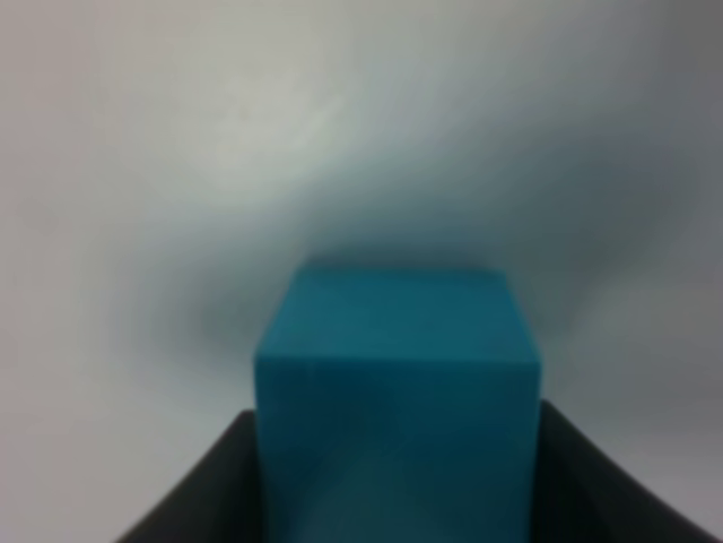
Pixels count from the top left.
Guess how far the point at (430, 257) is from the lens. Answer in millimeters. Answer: It's roughly 125 mm from the lens.
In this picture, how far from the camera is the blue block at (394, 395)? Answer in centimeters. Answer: Depth: 10.0 cm.
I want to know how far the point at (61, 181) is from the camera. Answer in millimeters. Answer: Somewhere near 125 mm.
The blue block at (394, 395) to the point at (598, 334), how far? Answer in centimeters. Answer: Looks like 4.7 cm.
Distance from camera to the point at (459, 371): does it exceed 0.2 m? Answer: no
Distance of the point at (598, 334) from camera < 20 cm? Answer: yes
